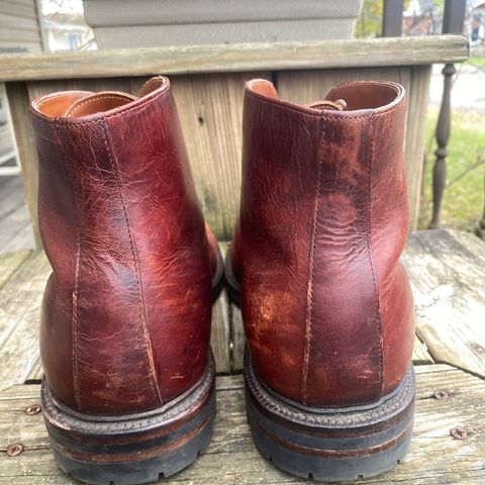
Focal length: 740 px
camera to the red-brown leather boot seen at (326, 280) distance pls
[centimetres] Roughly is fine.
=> 34
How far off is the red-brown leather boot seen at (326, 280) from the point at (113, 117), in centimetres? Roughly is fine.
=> 12
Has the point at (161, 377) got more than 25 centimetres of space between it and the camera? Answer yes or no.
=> yes
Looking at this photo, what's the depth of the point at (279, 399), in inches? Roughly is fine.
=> 14
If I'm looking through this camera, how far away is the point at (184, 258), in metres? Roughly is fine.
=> 0.37
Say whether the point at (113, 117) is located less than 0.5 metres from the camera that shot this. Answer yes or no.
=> yes
